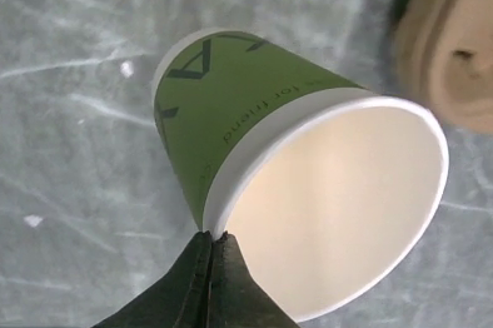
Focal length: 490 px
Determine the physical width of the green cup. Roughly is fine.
Somewhere near 6 centimeters.

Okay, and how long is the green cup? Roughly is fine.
It's about 13 centimeters long.

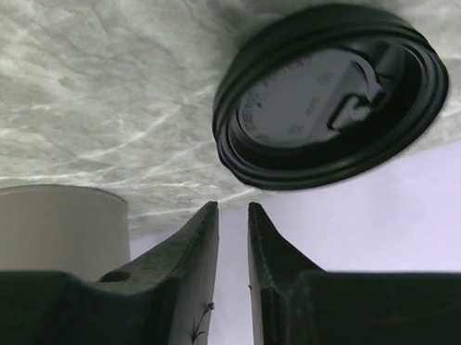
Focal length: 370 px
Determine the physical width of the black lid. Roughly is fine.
Somewhere near 8 centimeters.

